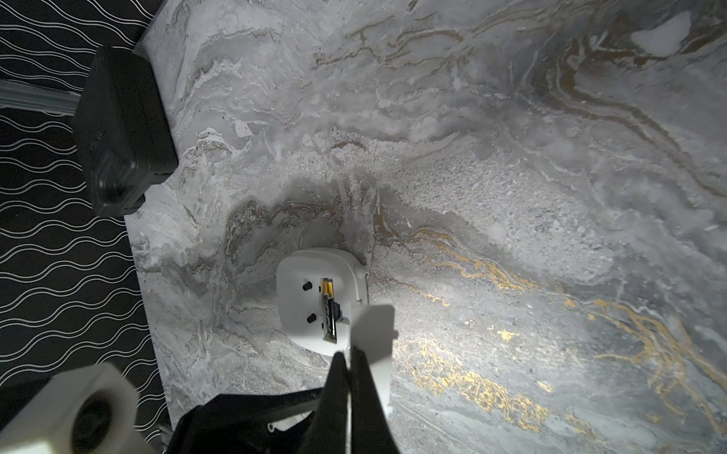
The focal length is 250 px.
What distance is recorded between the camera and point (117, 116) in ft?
1.220

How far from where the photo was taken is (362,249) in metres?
0.250

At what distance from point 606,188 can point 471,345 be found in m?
0.137

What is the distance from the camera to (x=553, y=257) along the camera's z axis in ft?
0.568

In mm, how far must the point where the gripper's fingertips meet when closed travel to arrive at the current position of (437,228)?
143

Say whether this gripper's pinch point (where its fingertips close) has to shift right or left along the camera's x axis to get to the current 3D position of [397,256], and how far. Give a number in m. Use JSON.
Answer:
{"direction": "right", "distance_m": 0.040}

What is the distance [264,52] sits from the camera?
0.288 metres

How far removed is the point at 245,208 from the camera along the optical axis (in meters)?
0.338

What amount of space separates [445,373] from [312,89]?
0.280 meters

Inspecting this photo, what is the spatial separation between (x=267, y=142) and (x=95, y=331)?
24.31 inches

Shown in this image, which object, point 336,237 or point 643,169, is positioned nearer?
point 643,169

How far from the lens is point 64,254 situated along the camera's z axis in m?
0.537

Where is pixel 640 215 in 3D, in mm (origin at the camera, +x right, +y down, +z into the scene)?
(170, -4, 150)

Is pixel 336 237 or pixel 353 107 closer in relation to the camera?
pixel 353 107

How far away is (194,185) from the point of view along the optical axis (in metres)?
0.398

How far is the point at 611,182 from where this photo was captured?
154 millimetres

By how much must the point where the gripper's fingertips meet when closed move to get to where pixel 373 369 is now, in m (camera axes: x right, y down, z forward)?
(0.007, 0.001, 0.001)

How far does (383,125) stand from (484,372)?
20.9 cm

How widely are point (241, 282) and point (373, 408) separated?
338 mm

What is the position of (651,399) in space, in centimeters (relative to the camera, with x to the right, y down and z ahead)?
(18.3, 10.1, 15.6)

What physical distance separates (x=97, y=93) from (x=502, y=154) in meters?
0.573

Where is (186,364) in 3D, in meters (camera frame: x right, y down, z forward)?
(-0.323, 0.259, 0.495)

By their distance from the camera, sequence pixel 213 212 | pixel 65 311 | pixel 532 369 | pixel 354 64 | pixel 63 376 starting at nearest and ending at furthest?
pixel 63 376
pixel 532 369
pixel 354 64
pixel 213 212
pixel 65 311

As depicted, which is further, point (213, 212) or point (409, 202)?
point (213, 212)

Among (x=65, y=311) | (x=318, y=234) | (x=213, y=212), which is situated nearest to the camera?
(x=318, y=234)

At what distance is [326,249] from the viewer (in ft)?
0.862

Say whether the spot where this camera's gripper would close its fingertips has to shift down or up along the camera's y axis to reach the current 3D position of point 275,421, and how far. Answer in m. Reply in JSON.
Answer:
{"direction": "down", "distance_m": 0.042}
